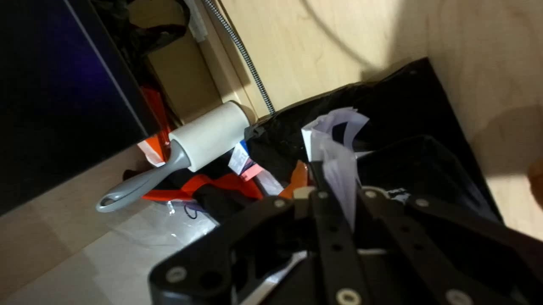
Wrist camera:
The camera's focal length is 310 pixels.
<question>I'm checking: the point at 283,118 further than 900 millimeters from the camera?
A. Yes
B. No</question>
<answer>B</answer>
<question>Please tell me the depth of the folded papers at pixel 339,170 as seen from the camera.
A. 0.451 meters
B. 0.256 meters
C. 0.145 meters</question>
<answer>C</answer>
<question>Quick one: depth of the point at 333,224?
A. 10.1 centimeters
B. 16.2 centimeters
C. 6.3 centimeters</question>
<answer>A</answer>
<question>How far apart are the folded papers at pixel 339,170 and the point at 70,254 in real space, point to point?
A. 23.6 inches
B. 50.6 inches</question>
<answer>A</answer>
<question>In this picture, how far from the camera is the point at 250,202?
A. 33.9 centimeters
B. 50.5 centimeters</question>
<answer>B</answer>
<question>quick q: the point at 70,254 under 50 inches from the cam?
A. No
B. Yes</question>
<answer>B</answer>
